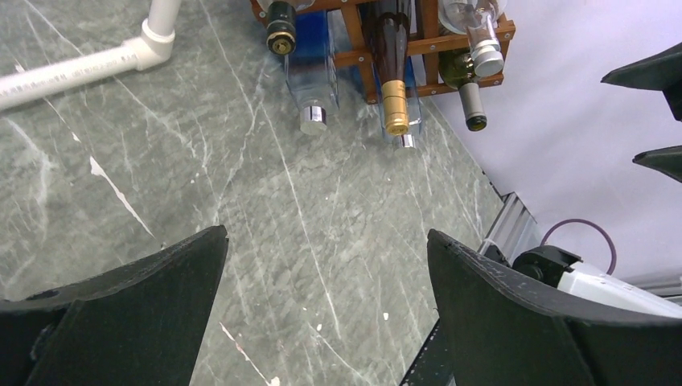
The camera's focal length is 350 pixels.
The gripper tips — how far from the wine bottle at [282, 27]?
268 millimeters
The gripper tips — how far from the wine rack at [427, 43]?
442 millimeters
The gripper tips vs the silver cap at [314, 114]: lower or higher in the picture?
lower
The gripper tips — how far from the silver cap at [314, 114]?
303 millimeters
